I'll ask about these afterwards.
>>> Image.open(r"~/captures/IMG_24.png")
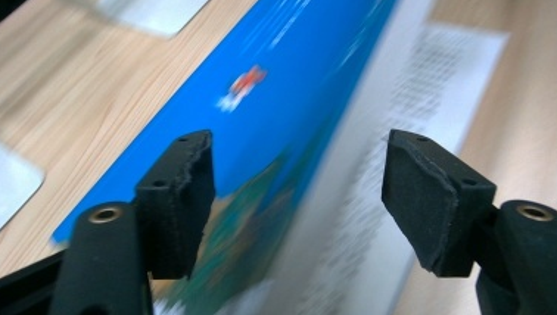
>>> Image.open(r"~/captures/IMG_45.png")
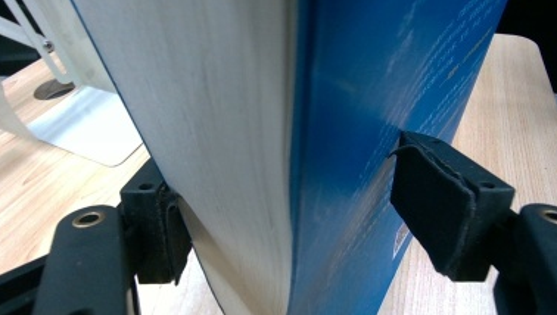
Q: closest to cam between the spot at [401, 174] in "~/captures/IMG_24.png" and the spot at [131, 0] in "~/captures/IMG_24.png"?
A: the spot at [401, 174] in "~/captures/IMG_24.png"
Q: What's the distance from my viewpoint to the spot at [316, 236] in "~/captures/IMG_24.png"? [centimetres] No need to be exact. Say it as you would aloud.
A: eighteen centimetres
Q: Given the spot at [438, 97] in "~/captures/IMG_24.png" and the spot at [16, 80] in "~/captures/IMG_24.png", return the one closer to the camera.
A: the spot at [438, 97] in "~/captures/IMG_24.png"
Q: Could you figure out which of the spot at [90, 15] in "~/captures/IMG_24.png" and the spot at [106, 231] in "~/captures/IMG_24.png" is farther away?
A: the spot at [90, 15] in "~/captures/IMG_24.png"
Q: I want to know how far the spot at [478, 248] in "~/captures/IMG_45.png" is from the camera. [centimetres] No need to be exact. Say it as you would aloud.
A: seven centimetres
